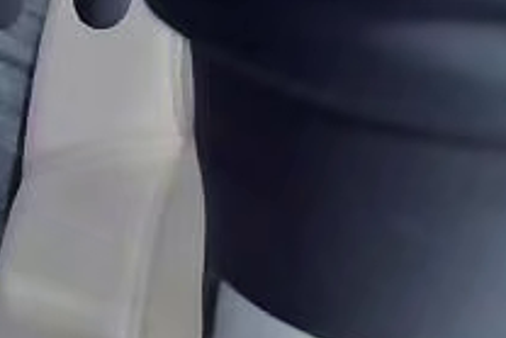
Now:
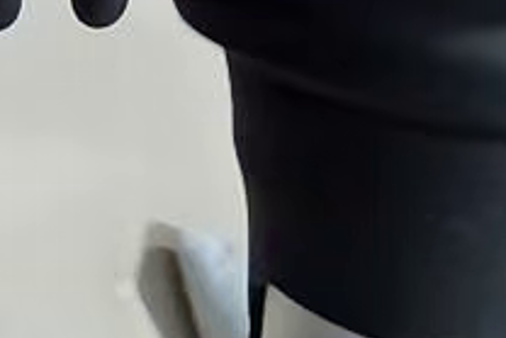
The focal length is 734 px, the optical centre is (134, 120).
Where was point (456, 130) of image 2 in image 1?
on the gripper
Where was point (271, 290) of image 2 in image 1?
on the gripper
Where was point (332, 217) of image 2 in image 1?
on the gripper
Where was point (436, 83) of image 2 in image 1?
on the gripper
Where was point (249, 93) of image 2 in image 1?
on the gripper
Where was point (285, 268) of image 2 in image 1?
on the gripper
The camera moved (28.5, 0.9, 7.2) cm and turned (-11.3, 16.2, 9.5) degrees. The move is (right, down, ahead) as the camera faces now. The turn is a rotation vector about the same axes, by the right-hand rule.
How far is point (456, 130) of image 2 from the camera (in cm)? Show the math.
Same point in image 1: it moves with the camera, so can't triangulate
Estimated depth ≈ 5.8 cm
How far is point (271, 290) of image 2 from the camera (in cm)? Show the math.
Same point in image 1: it moves with the camera, so can't triangulate
Estimated depth ≈ 7.9 cm
